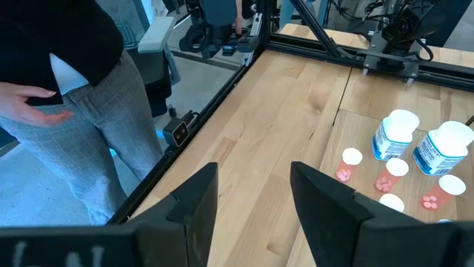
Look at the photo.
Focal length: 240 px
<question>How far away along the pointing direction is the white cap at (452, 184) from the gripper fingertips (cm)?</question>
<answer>about 17 cm</answer>
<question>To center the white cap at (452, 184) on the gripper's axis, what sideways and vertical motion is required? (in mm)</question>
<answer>right: 273 mm / down: 118 mm</answer>
